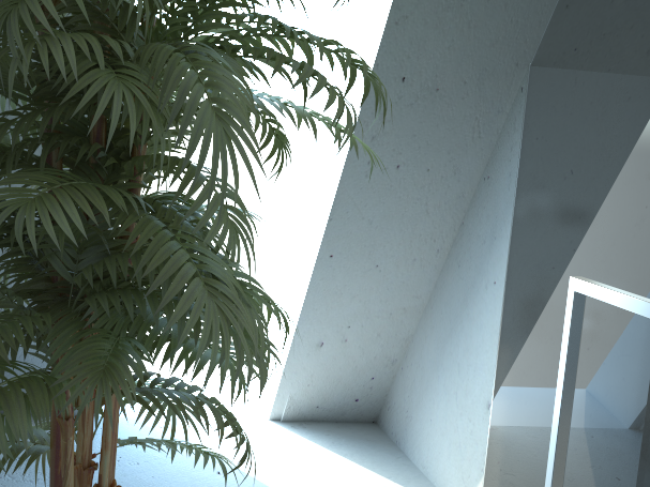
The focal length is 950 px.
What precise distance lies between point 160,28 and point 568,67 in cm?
127

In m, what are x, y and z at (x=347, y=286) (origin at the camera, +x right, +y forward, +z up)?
(0.07, 3.25, -0.15)

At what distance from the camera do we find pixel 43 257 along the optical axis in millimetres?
1521

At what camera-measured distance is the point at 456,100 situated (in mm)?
2757

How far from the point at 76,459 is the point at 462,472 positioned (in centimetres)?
161

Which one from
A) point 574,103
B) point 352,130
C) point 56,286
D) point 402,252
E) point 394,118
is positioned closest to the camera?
point 352,130

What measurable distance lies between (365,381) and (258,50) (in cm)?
227

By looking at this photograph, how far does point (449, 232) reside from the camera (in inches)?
123

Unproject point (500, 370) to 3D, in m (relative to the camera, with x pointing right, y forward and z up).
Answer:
(0.50, 2.78, -0.37)

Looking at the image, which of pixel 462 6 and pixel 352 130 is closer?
pixel 352 130

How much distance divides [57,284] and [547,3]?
1596mm

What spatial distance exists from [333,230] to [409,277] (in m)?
0.37

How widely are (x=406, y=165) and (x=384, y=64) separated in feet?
1.25

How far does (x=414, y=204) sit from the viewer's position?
303cm

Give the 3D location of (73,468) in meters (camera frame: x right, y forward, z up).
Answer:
(-0.44, 1.64, -0.40)

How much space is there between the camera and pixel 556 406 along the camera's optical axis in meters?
2.20

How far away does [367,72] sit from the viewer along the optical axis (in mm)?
1591

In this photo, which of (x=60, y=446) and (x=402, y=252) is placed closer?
(x=60, y=446)

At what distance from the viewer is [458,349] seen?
308cm

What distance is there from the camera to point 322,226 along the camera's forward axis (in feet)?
10.1

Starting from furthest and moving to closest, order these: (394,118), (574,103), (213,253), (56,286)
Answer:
1. (394,118)
2. (574,103)
3. (56,286)
4. (213,253)

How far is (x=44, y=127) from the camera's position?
4.78 feet

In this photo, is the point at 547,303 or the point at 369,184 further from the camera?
the point at 369,184
